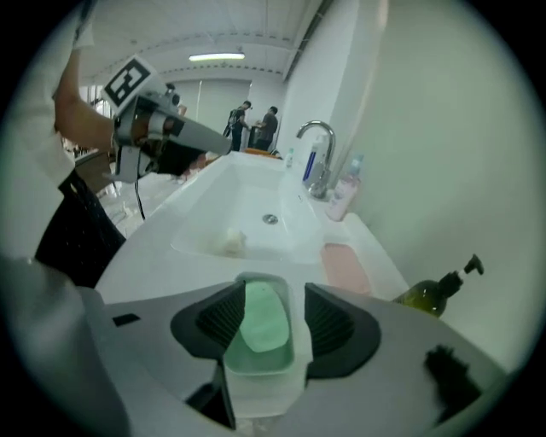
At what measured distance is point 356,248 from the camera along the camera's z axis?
283mm

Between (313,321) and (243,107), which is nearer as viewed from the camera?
(313,321)

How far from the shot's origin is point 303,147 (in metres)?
0.877

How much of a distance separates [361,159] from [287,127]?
1.858 meters

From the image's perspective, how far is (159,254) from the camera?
166 mm

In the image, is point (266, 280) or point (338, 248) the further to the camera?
point (338, 248)

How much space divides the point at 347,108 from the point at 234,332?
0.871 meters

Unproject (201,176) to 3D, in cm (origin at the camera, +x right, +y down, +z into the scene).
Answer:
(-25.1, -14.9, 40.0)

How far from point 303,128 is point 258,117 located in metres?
4.158

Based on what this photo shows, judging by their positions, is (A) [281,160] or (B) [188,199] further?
(A) [281,160]

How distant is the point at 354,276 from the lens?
0.216 meters

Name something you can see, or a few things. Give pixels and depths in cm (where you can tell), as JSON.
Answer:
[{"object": "clear dish", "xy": [258, 379]}, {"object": "dark pump bottle", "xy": [438, 290]}, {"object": "chrome faucet", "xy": [320, 185], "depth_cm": 43.6}]

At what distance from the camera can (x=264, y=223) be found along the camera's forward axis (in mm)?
519

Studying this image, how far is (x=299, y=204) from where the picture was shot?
0.476m

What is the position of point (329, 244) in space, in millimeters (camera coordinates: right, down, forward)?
(128, 58, 280)

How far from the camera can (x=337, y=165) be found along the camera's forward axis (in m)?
0.650

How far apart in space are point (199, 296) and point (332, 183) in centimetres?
79.3

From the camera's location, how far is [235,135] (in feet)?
10.996
